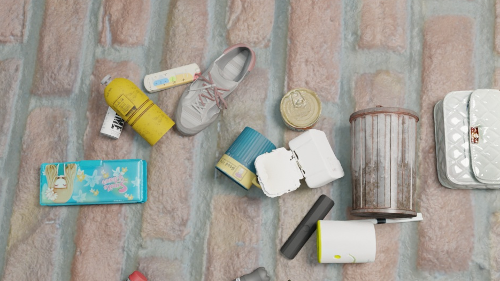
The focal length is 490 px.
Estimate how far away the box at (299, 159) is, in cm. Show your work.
Edge pixels: (260, 186), (334, 153)
Real span across the line of sight ~ 15.8 cm
Span in the image = sqrt((334 - 260)**2 + (186 - 153)**2) = 81 px
Distance from the camera = focal length * real span / span in the image = 490 * 15.8 / 81 = 95.6 cm
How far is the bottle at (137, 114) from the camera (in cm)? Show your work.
Edge pixels: (103, 78), (163, 135)
Real span across the line of sight ~ 17.2 cm
Span in the image = sqrt((163 - 103)**2 + (135 - 78)**2) = 83 px
Distance from the camera = focal length * real span / span in the image = 490 * 17.2 / 83 = 101.5 cm
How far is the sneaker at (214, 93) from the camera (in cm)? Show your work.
Edge pixels: (253, 50), (177, 130)
Real span across the line of sight ~ 22.8 cm
Span in the image = sqrt((253 - 177)**2 + (130 - 50)**2) = 110 px
Distance from the camera = focal length * real span / span in the image = 490 * 22.8 / 110 = 101.6 cm
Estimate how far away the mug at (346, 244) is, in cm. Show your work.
Edge pixels: (316, 241), (376, 241)
Real span across the line of sight ~ 11.5 cm
Span in the image = 376 - 316 = 60 px
Distance from the camera = focal length * real span / span in the image = 490 * 11.5 / 60 = 93.9 cm
